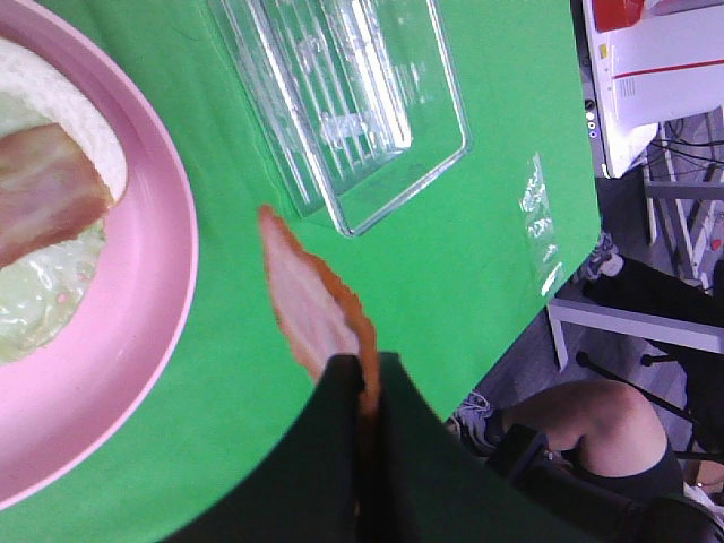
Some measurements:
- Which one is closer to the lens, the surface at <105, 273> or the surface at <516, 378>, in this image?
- The surface at <105, 273> is closest.
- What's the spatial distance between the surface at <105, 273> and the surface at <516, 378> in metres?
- Around 1.646 meters, point to point.
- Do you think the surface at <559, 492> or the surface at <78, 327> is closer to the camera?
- The surface at <78, 327>.
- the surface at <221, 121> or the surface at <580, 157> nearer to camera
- Pretty sure it's the surface at <221, 121>.
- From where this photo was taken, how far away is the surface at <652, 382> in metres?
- Close to 2.486 meters.
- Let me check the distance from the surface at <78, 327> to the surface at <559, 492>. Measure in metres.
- It's about 0.417 meters.
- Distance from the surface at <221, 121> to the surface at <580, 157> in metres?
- Best guess: 0.428 meters.
